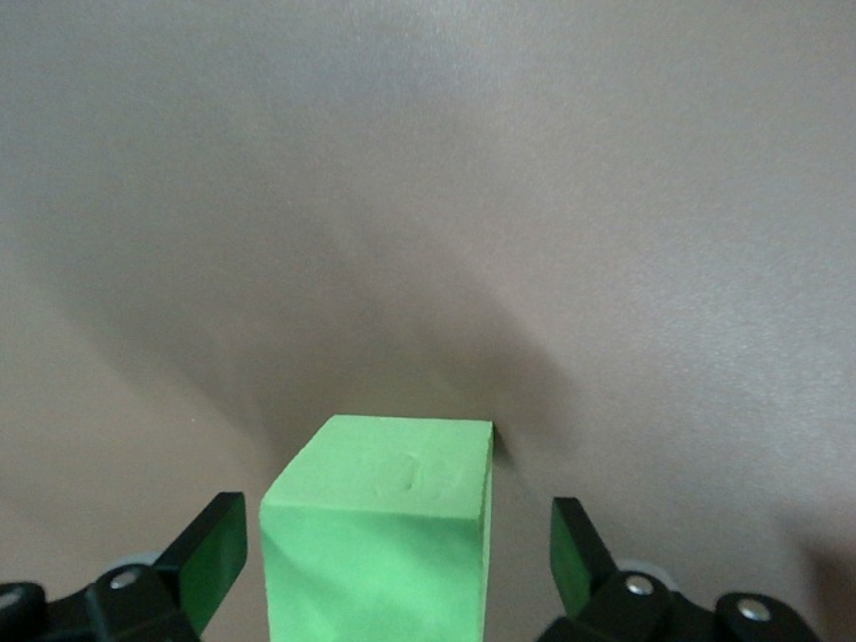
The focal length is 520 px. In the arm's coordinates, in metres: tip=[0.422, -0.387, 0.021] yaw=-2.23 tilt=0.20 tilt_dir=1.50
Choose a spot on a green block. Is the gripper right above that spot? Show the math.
Green block: pixel (387, 482)
Spot straight below the gripper: (399, 522)
Offset right in the image ≈ 0.002 m
Offset up in the image ≈ 0.025 m
Image right, in the arm's axes = (cos(yaw), sin(yaw)) = (cos(-2.23), sin(-2.23)) = (-0.612, -0.790)
Image up, in the arm's axes = (-sin(yaw), cos(yaw)) = (0.790, -0.612)
Move = offset right × image right + offset up × image up = 0.002 × (-0.612, -0.790) + 0.025 × (0.790, -0.612) = (0.019, -0.017) m
Target = tip + move = (0.422, -0.387) + (0.019, -0.017) = (0.441, -0.404) m
Length of the move = √(0.019² + (-0.017)²) = 0.025 m
Lined up (within 0.02 m)? 0.025 ≥ 0.02, so no
